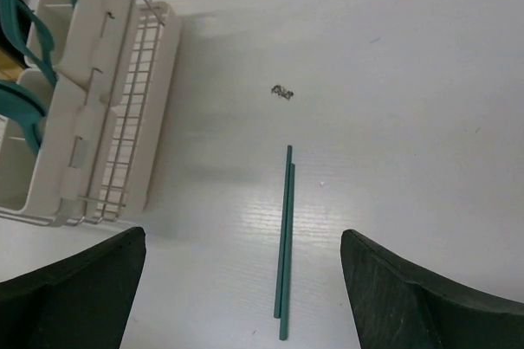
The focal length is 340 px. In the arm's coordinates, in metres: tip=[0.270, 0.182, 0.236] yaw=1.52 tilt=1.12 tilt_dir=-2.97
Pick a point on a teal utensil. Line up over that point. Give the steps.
Teal utensil: pixel (10, 3)
Spot straight below the gripper: (340, 253)
Gap right in the picture ≈ -0.176 m
Gap up in the picture ≈ 0.167 m
Picture right, in the arm's axes = (cos(yaw), sin(yaw)) = (cos(1.52), sin(1.52)) = (0.051, 0.999)
Picture up, in the arm's axes = (-sin(yaw), cos(yaw)) = (-0.999, 0.051)
Move = gap right · picture right + gap up · picture up = -0.176 · (0.051, 0.999) + 0.167 · (-0.999, 0.051) = (-0.176, -0.167) m
New position = tip + move = (0.270, 0.182) + (-0.176, -0.167) = (0.094, 0.015) m
Length of the move = √((-0.176)² + (-0.167)²) = 0.243 m
Lined up to begin with (within 0.02 m)? 0.243 ≥ 0.02, so no
